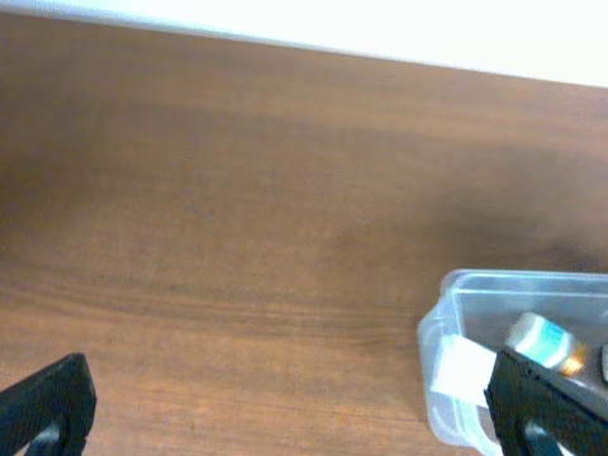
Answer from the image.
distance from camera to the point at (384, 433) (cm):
35.4
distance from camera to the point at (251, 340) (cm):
38.1
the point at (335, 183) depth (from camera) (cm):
47.9
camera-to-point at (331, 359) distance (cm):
38.0
